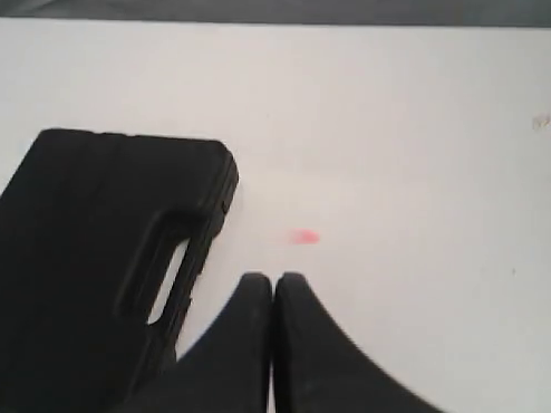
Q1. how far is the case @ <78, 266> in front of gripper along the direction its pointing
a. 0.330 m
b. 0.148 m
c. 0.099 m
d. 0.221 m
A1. a. 0.330 m

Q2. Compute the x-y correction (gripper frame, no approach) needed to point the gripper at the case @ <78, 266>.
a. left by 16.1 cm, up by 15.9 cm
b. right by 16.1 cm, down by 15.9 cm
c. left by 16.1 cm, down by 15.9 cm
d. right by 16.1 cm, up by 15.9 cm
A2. c. left by 16.1 cm, down by 15.9 cm

